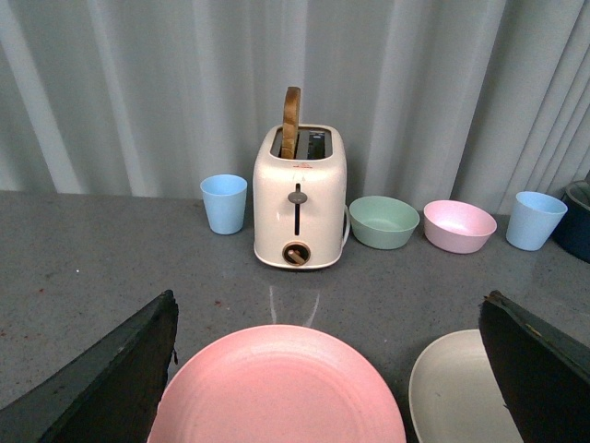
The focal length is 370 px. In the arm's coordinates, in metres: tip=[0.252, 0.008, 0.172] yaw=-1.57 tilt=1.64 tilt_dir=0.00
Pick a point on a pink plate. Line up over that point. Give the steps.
Pink plate: at (277, 389)
Where the gripper would land: below the picture
Error right in the picture ~ -0.018 m
Error up in the picture ~ 0.194 m
Picture right, in the arm's axes = (cos(yaw), sin(yaw)) = (cos(-1.57), sin(-1.57)) = (0.001, -1.000)
Picture up, in the arm's axes = (-sin(yaw), cos(yaw)) = (1.000, 0.001)
Move = error right * picture right + error up * picture up = -0.018 * (0.001, -1.000) + 0.194 * (1.000, 0.001) = (0.194, 0.018) m
New position = tip + move = (0.252, 0.008) + (0.194, 0.018) = (0.446, 0.026) m
Distance to move = sqrt(0.194**2 + 0.018**2) = 0.195 m
Lined up already (within 0.02 m)? 0.195 >= 0.02, so no
